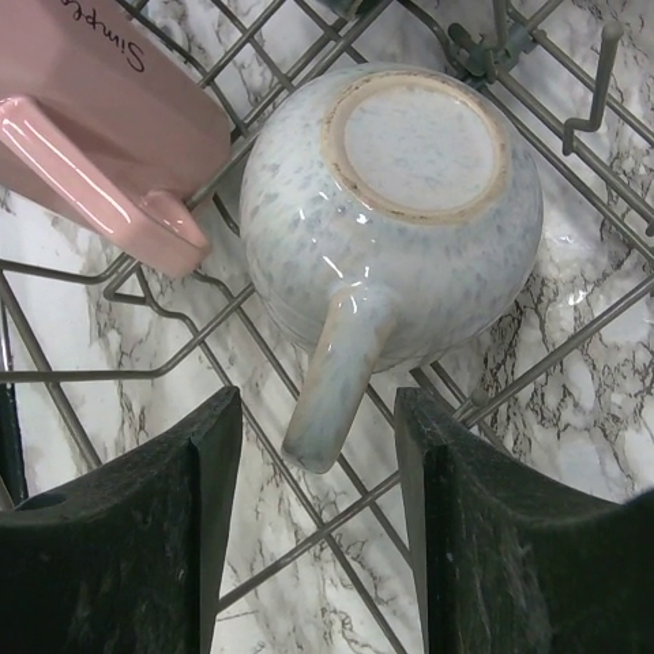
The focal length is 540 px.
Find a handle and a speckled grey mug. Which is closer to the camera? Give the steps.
Handle: pixel (154, 228), depth ~ 17.2 cm
Speckled grey mug: pixel (393, 203), depth ~ 13.7 cm
Depths: 13.7 < 17.2
Closer to the camera: speckled grey mug
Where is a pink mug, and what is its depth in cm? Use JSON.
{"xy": [45, 94], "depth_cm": 15.5}
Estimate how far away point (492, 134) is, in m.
0.149
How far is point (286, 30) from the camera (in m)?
0.295
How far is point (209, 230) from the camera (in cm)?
30.3
